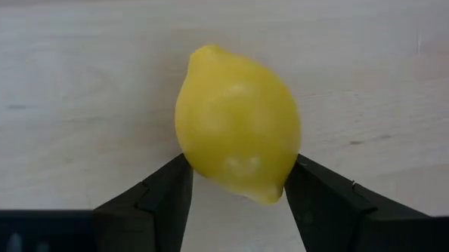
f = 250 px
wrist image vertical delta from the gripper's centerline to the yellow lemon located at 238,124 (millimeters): up 25
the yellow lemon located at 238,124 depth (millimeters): 83
